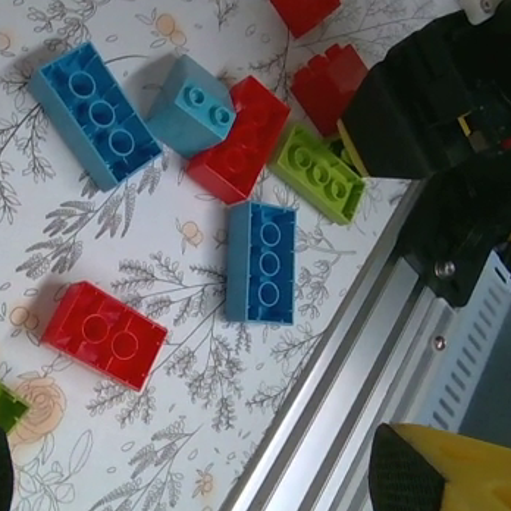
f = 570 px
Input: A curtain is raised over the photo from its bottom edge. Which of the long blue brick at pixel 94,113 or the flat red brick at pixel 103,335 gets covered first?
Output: The flat red brick.
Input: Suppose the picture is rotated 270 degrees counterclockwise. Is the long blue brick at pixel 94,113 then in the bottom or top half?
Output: Top.
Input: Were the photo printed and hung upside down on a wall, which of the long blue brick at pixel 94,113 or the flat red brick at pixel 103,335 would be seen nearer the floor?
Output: The long blue brick.
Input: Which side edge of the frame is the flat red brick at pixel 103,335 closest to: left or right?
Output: Left.
